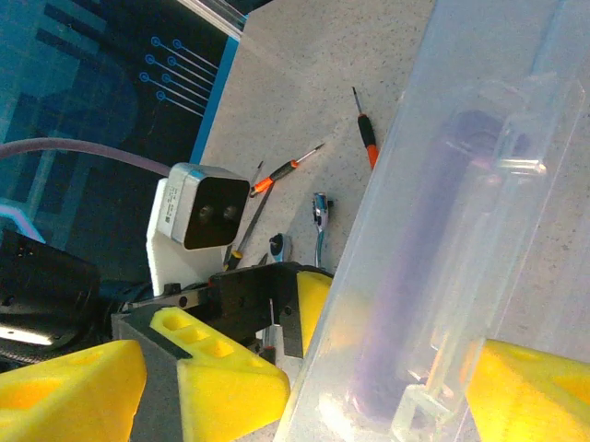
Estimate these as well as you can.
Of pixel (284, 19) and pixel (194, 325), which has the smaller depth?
pixel (194, 325)

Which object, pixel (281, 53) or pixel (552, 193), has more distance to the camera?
pixel (281, 53)

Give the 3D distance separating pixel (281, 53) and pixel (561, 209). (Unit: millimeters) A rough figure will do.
477

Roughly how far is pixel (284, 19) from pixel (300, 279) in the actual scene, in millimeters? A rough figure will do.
536

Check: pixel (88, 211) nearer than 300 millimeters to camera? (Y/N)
N.

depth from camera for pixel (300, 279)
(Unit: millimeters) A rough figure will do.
237

